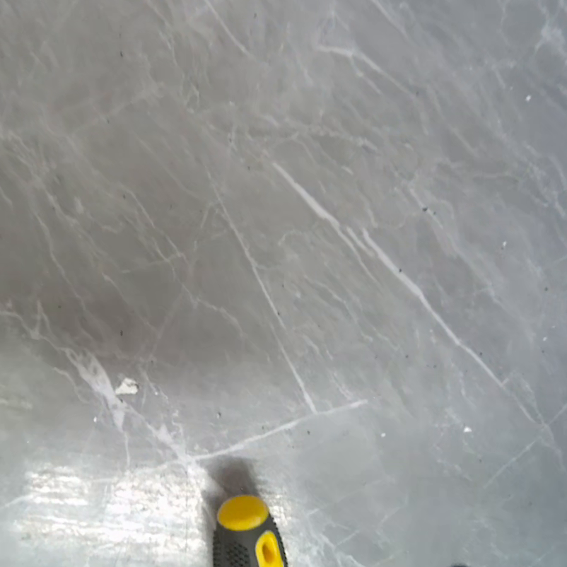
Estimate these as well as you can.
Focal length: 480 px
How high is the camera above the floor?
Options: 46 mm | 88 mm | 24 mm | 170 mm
170 mm

